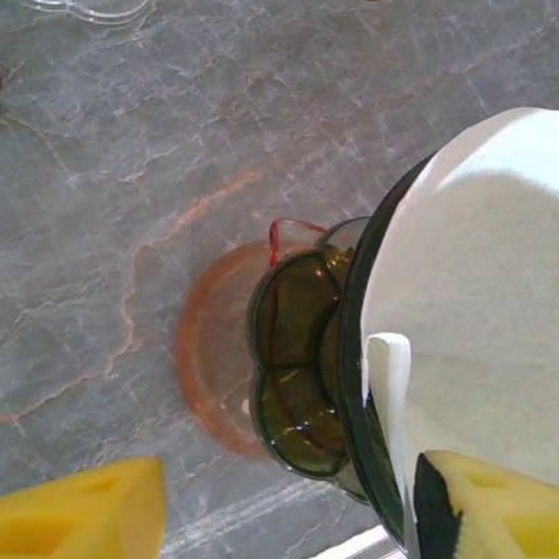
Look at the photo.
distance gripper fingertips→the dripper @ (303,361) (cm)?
About 8.4 cm.

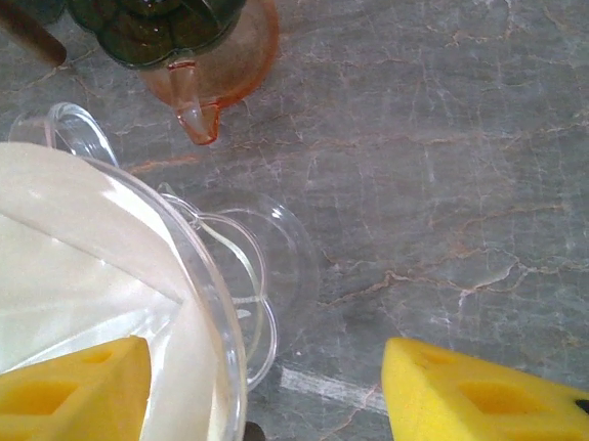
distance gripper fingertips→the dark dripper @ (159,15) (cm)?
About 17.1 cm.

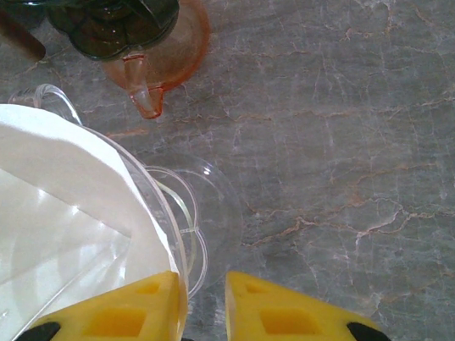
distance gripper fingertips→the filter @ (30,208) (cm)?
About 8.5 cm.

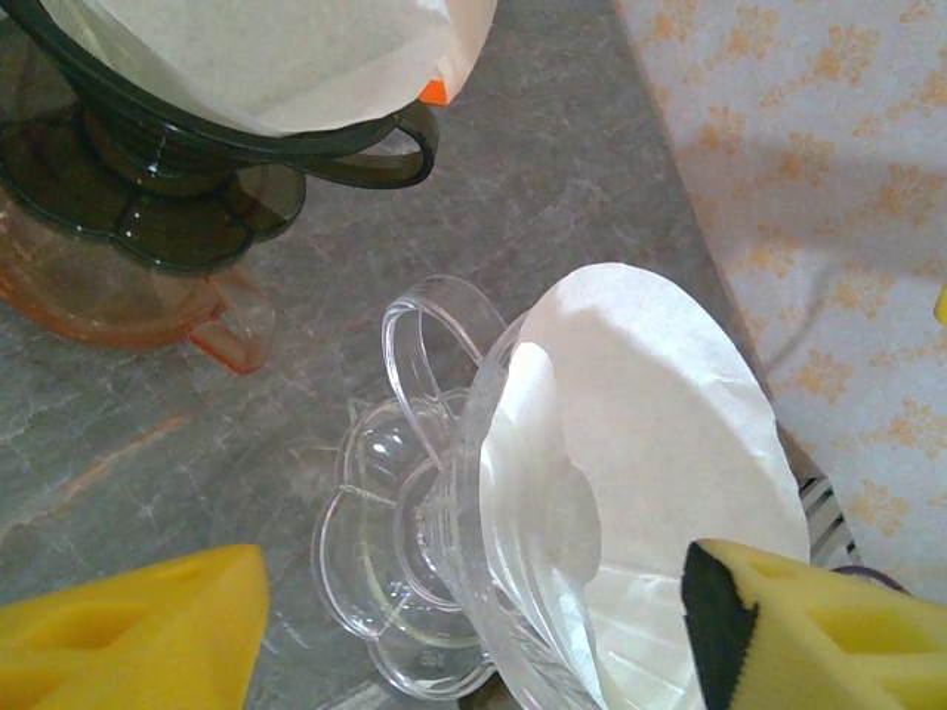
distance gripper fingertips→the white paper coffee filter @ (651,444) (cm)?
About 8.9 cm.

